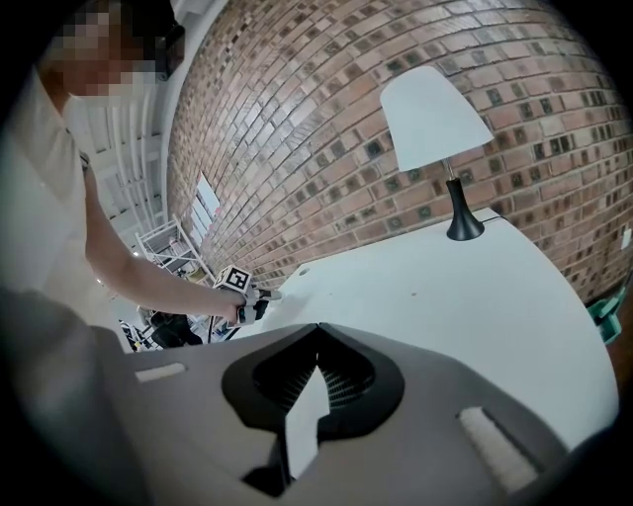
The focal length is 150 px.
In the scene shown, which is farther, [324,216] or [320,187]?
[324,216]

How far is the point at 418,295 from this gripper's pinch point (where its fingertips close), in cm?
23.1

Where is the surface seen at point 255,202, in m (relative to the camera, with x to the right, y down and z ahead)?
(-0.329, -0.262, 0.734)

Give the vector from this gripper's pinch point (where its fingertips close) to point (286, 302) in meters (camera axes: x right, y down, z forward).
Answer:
(-0.103, 0.124, 0.391)

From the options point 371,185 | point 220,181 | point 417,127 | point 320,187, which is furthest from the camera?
point 220,181

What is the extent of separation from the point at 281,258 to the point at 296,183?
17.87 inches

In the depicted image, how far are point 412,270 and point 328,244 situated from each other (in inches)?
15.47

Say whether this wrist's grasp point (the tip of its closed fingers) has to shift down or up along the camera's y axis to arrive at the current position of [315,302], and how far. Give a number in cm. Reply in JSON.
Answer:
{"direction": "down", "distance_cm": 9.1}

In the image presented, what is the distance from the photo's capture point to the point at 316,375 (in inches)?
8.13

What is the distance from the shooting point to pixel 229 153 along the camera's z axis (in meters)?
0.64

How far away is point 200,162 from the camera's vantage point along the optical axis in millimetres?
800

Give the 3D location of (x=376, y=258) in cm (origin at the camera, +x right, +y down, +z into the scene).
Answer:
(17.8, 2.0, 44.0)

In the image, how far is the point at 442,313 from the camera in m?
0.18

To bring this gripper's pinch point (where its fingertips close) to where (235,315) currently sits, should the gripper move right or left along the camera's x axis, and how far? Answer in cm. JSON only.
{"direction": "left", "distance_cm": 20.6}

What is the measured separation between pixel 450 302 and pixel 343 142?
0.50 m

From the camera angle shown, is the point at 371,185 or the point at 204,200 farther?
the point at 204,200

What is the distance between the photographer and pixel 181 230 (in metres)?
1.66

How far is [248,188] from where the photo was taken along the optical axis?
2.314 ft

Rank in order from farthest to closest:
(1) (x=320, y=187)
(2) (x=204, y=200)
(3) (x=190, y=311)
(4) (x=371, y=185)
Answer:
(2) (x=204, y=200), (1) (x=320, y=187), (4) (x=371, y=185), (3) (x=190, y=311)

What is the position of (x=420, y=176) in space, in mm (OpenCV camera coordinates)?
(298, -219, 358)

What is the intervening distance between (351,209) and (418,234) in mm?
241

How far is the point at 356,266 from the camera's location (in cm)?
46.3

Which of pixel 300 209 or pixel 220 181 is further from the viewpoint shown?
pixel 220 181

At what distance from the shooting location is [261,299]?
0.41 meters

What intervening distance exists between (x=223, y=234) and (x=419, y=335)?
1.34 m

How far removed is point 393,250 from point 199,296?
0.52 m

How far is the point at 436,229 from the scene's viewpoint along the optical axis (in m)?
0.37
